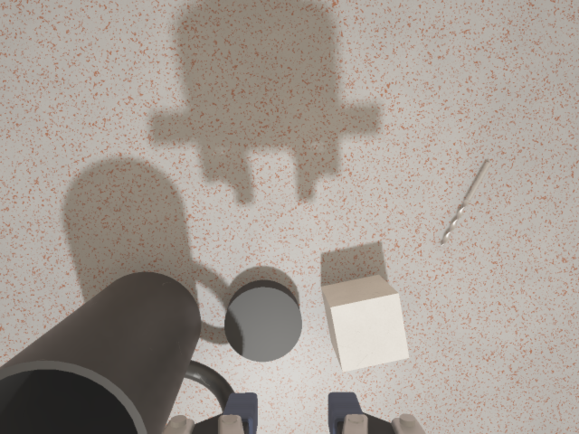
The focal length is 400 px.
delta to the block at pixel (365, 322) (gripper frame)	4.0cm right / 1.1cm up / 7.8cm forward
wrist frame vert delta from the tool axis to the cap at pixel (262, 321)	0.7cm up
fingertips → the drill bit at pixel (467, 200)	17.4cm
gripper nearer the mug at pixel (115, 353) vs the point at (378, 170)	The mug at pixel (115, 353)
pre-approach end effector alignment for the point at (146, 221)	8.8cm left / 6.5cm up
